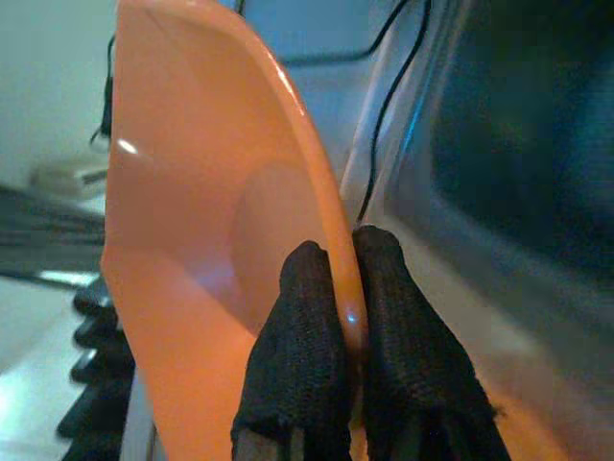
1. Which is closer: the spot at pixel <310, 155>, the spot at pixel <111, 183>? Reply in plain English.
I'd say the spot at pixel <310, 155>.
2. Which is closer: the spot at pixel <423, 87>, the spot at pixel <196, 319>? Reply in plain English.
I'd say the spot at pixel <196, 319>.
3. Which is closer: the spot at pixel <169, 368>, the spot at pixel <384, 125>? Reply in plain English.
I'd say the spot at pixel <169, 368>.
4. Calculate the distance from the spot at pixel <169, 368> to the spot at pixel <310, 155>. Reply in plain English.
About 17.5 centimeters apart.
